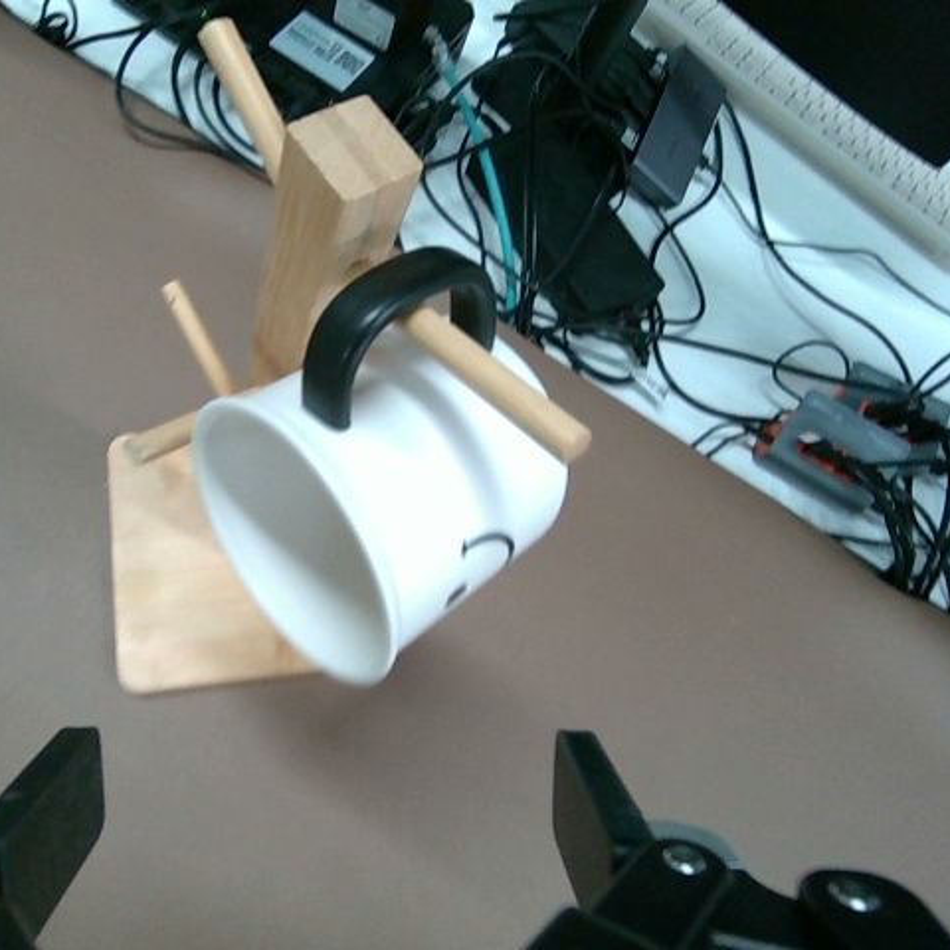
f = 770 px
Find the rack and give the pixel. (196, 598)
